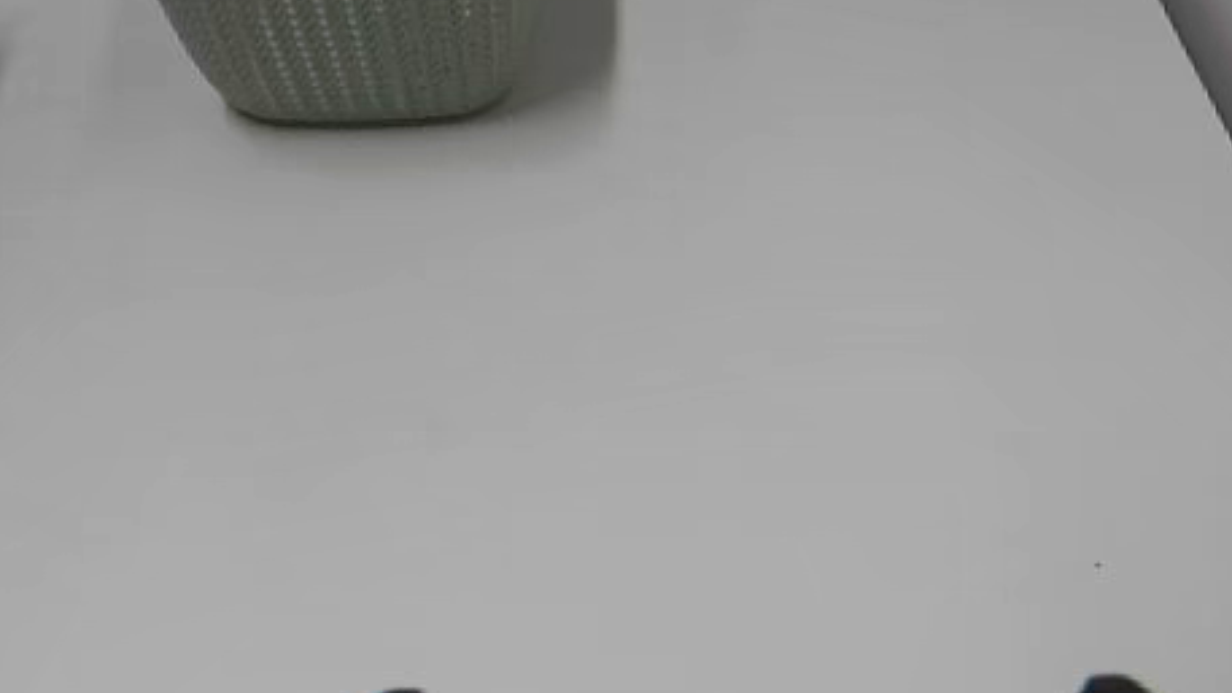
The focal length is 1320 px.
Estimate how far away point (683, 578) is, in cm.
40.3
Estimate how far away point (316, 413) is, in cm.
43.9
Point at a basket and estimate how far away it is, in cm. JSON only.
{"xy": [319, 20], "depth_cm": 48.0}
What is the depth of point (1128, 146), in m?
0.538
